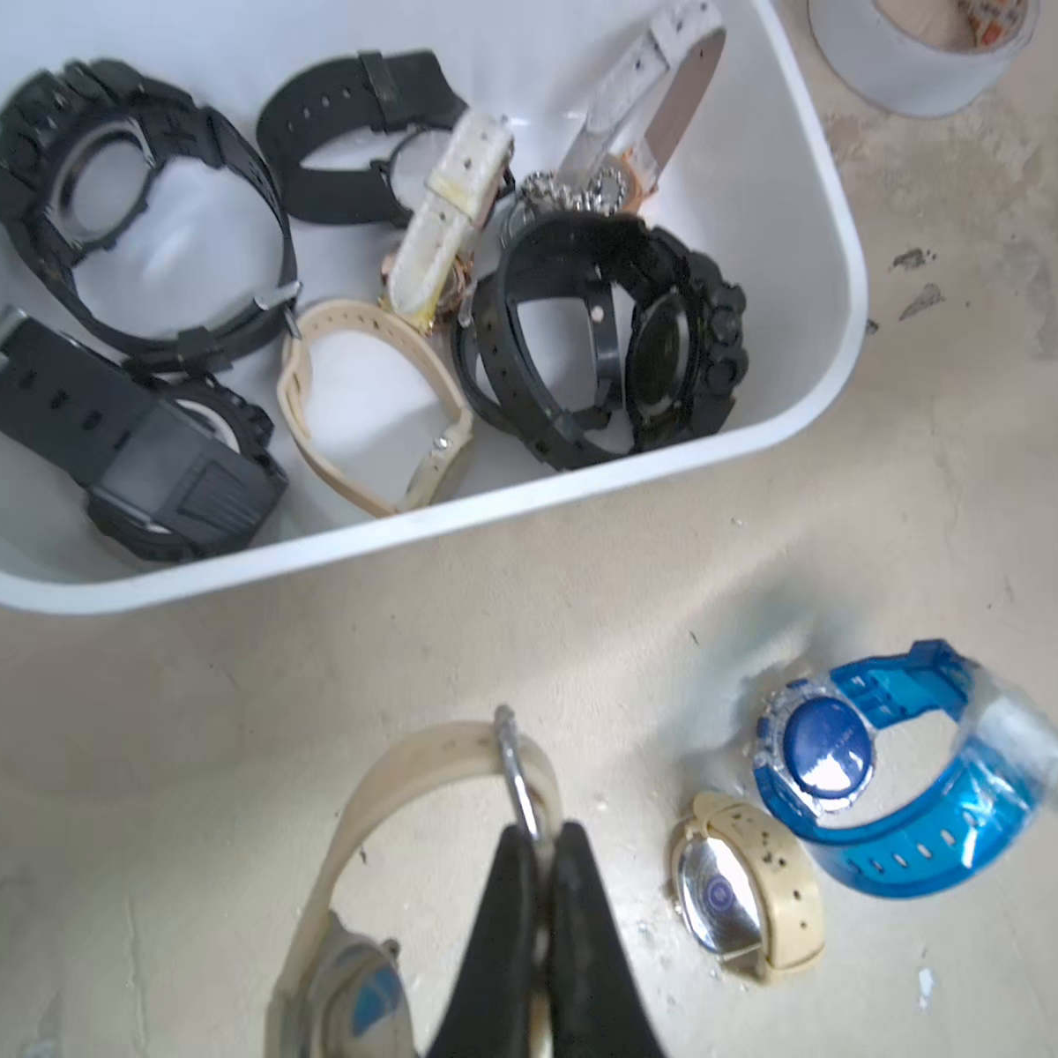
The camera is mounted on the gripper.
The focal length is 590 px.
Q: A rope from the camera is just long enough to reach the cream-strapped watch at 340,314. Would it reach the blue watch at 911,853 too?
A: Yes.
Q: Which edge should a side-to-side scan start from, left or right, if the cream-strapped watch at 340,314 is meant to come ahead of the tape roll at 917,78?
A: Left.
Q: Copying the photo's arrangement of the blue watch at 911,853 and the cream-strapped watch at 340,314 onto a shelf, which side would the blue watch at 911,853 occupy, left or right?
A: Right.
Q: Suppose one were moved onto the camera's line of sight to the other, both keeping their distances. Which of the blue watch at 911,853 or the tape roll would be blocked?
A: The tape roll.
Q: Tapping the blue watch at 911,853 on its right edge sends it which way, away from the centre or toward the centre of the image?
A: Toward the centre.
